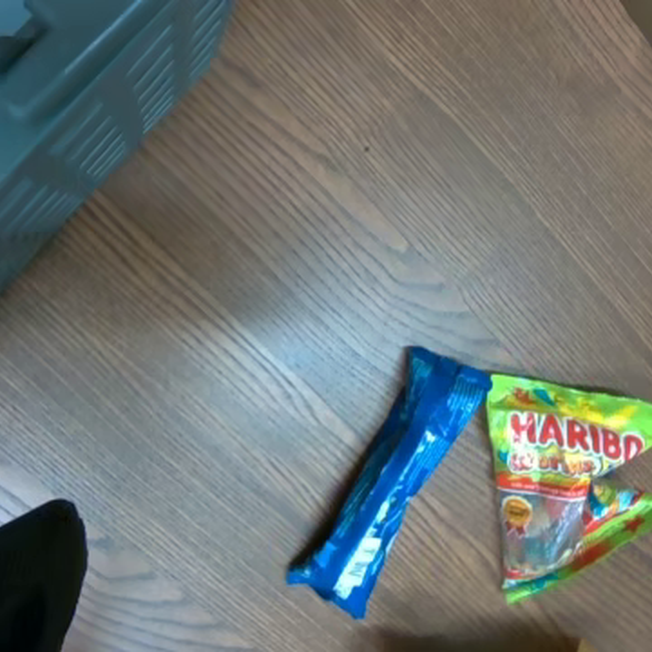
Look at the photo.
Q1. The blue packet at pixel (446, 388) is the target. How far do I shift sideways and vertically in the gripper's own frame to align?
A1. Right: 3.9 cm; down: 13.5 cm

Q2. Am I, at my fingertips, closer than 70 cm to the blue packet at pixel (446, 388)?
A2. Yes

